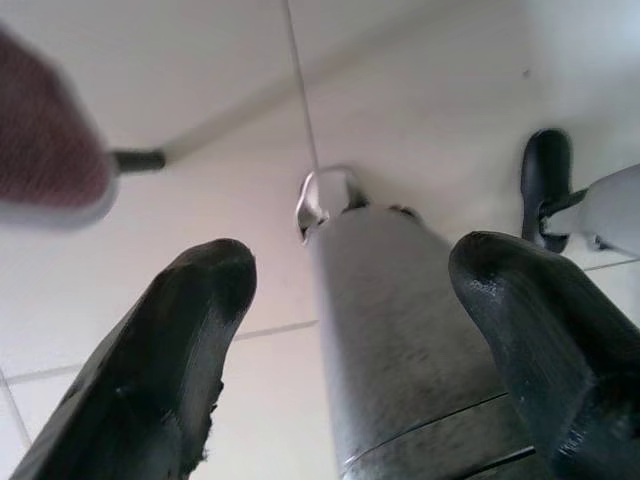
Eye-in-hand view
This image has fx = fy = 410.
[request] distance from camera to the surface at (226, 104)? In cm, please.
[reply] Depth: 61.1 cm.
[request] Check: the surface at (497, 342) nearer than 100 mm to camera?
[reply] yes
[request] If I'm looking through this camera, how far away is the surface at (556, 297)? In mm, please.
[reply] The camera is 68 mm from the surface at (556, 297).
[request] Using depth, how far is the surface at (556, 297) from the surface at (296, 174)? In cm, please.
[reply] The distance is about 57.7 cm.
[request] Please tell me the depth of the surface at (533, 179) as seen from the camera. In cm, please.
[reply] It's 60.9 cm away.
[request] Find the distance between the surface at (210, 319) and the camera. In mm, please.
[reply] The depth is 76 mm.
